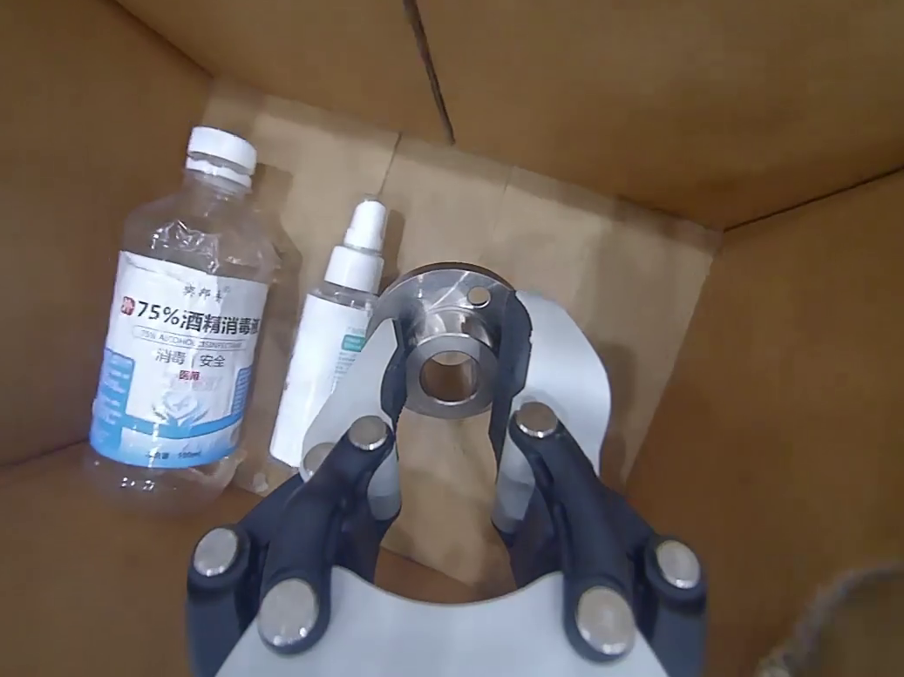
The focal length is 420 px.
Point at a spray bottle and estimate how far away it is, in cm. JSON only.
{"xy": [332, 347], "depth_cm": 19.3}
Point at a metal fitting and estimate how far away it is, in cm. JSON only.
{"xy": [447, 321], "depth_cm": 12.4}
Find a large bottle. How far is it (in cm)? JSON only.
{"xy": [177, 340], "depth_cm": 17.7}
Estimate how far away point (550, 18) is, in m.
0.097
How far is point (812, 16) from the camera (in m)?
0.070
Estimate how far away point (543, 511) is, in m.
0.073
